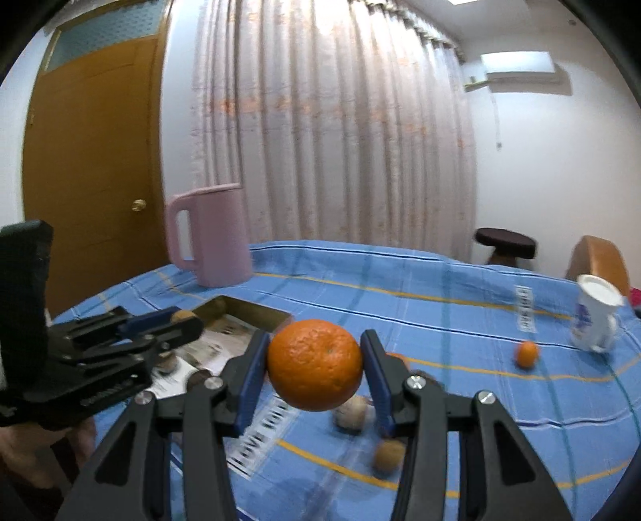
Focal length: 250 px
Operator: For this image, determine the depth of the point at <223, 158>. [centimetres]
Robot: Estimated at 95 centimeters.
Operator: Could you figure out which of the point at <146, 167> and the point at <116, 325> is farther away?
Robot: The point at <146, 167> is further.
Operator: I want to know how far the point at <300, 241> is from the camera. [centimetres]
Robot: It's about 58 centimeters away.
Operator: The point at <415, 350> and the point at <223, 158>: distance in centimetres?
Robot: That's roughly 104 centimeters.
